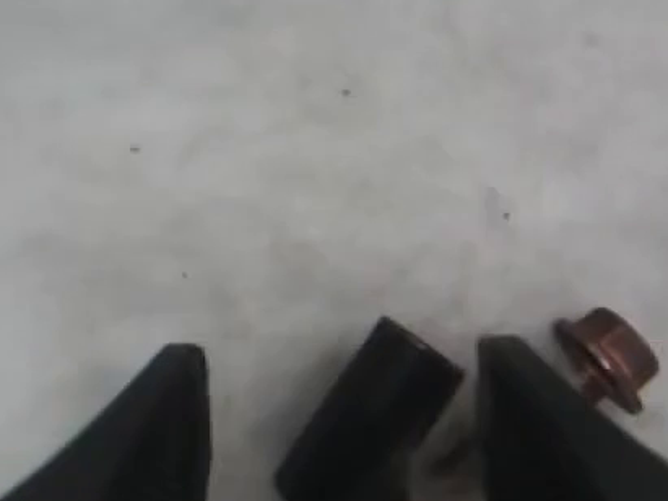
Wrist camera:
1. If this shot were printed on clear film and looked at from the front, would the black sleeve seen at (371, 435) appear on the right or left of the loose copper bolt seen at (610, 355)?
Left.
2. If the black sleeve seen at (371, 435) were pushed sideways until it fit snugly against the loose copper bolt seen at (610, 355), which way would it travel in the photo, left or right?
Right.
